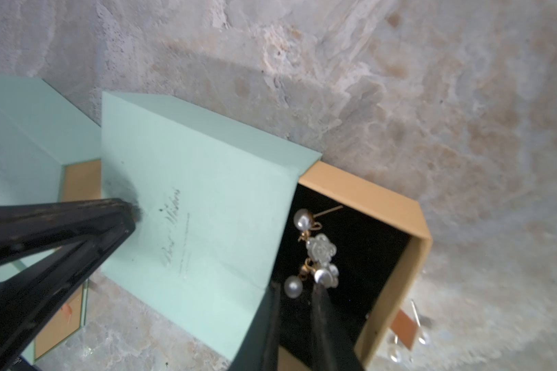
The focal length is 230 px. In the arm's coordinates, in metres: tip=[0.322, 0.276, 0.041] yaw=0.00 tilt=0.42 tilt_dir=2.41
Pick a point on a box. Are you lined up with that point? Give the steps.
Box: pixel (42, 141)
Going straight down, the gripper lands at: (301, 295)
Gap right in the image ≈ -0.141 m
Gap up in the image ≈ 0.055 m
Image right, in the arm's axes = (cos(yaw), sin(yaw)) = (cos(0.00), sin(0.00)) = (1.000, 0.000)
Image up, in the arm's axes = (-sin(yaw), cos(yaw)) = (0.000, 1.000)
Move = gap right × image right + gap up × image up = -0.141 × (1.000, 0.000) + 0.055 × (0.000, 1.000) = (-0.141, 0.055) m
Target = tip + move = (0.322, 0.276) + (-0.141, 0.055) = (0.181, 0.331) m
Length of the move = √((-0.141)² + 0.055²) = 0.151 m
Lined up (within 0.02 m)? 0.151 ≥ 0.02, so no
